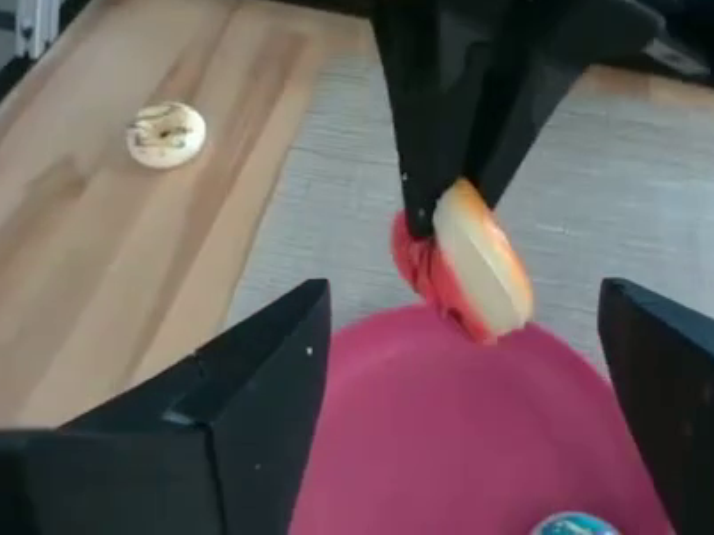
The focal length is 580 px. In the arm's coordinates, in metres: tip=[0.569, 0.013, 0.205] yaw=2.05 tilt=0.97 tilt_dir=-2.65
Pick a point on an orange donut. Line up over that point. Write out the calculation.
Orange donut: at (475, 272)
Where the gripper would land: (453, 497)
Offset right in the picture ≈ 0.001 m
Offset up in the picture ≈ 0.022 m
Picture right, in the arm's axes = (cos(yaw), sin(yaw)) = (cos(2.05), sin(2.05)) = (-0.461, 0.887)
Picture up, in the arm's axes = (-sin(yaw), cos(yaw)) = (-0.887, -0.461)
Move = offset right × picture right + offset up × picture up = 0.001 × (-0.461, 0.887) + 0.022 × (-0.887, -0.461) = (-0.020, -0.009) m
Goal = tip + move = (0.569, 0.013) + (-0.020, -0.009) = (0.549, 0.004) m
Length of the move = √((-0.020)² + (-0.009)²) = 0.022 m
Lined up already (within 0.02 m)? 0.022 ≥ 0.02, so no
